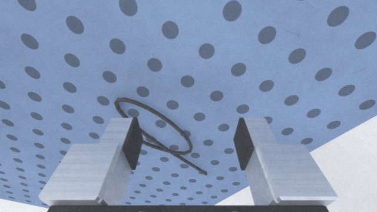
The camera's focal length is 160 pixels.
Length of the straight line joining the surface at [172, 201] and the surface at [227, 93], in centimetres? About 21 centimetres.
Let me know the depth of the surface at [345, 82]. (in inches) 4 inches.
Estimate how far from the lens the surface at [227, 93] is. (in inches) That's 5 inches.
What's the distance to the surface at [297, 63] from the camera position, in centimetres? About 10 centimetres.
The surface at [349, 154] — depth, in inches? 6 inches.
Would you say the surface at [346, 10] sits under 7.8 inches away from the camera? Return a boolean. true
